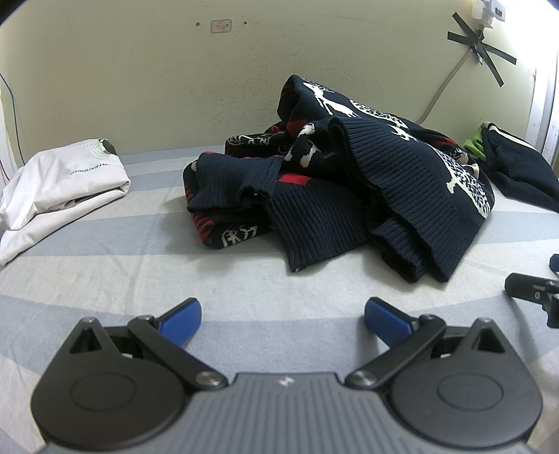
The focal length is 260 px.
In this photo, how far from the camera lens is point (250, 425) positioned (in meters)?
0.043

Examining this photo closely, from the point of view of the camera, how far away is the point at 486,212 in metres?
0.226

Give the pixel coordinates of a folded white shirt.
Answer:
[59, 189]

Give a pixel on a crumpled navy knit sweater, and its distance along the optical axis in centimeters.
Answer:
[367,182], 19.6 centimeters

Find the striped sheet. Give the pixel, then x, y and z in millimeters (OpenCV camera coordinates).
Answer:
(146,265), at (-119, 24, 198)

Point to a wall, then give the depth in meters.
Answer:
(146,87), 0.343 meters

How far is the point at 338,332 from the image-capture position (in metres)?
0.153

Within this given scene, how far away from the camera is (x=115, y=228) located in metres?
0.236

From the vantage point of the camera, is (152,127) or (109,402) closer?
(109,402)

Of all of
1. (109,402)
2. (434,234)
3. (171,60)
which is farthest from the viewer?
(171,60)

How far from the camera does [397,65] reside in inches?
13.22

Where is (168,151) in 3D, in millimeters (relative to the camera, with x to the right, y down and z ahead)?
(-208, -153, 408)

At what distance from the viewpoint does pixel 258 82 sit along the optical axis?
1.182 feet

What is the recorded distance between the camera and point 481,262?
195 mm

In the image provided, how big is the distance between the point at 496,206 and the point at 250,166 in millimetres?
339

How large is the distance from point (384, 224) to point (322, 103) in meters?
0.133

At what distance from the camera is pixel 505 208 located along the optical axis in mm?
276

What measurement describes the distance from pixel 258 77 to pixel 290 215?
29.6 centimetres

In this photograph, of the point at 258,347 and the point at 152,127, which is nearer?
the point at 258,347

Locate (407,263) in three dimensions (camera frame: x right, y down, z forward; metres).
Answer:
(0.095, 0.021, 0.188)

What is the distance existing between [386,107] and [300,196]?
1.046ft
